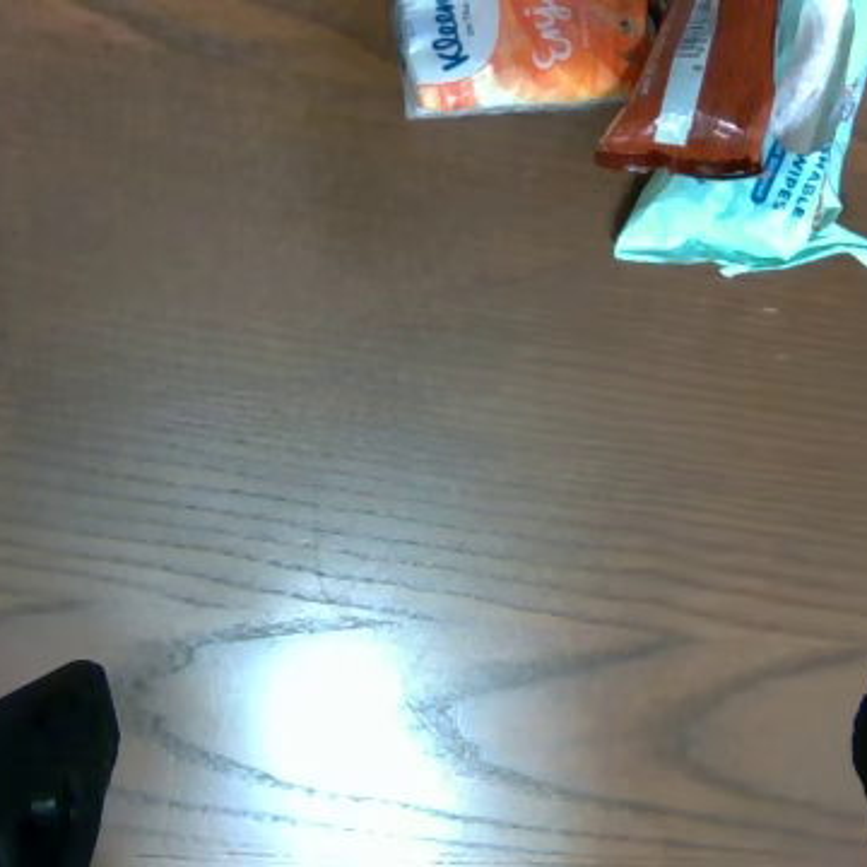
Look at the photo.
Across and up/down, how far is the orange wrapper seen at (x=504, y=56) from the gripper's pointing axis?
right: 0.3in; up: 2.8in
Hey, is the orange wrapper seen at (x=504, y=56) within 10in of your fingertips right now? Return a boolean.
true
